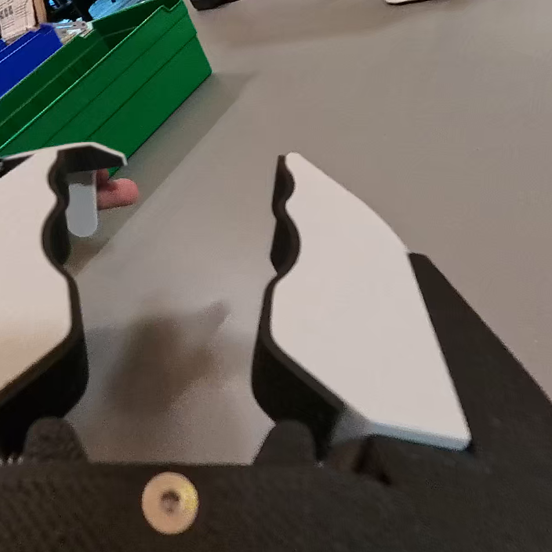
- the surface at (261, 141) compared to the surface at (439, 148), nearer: surface at (439, 148)
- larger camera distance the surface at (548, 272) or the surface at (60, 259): surface at (548, 272)
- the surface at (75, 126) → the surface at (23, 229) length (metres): 0.37
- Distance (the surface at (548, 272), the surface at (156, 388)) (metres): 0.19
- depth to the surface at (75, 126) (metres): 0.40
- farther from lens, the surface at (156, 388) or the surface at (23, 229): surface at (156, 388)
